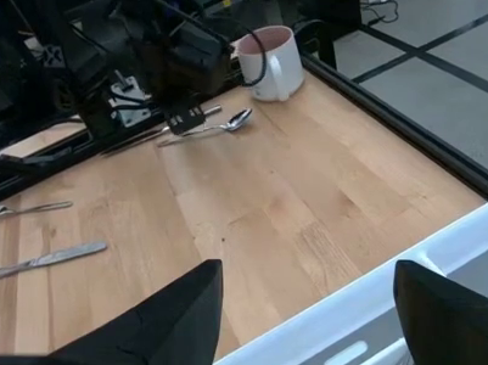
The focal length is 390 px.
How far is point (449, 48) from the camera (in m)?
2.224
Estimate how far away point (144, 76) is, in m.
0.549
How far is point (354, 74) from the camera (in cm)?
227.8
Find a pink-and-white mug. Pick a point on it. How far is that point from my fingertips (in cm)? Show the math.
Where the fingertips would meet: pixel (310, 273), depth ~ 10.9 cm
Pink-and-white mug: pixel (269, 61), depth ~ 59.6 cm
Ahead = object depth - fingertip depth = 59.6 - 10.9 = 48.7 cm
Right of the fingertips ~ -1.6 cm
Down from the fingertips ~ -23.9 cm
Straight-line distance = sqrt(ahead**2 + right**2 + down**2) = sqrt(48.7**2 + (-1.6)**2 + (-23.9)**2) = 54.3 cm
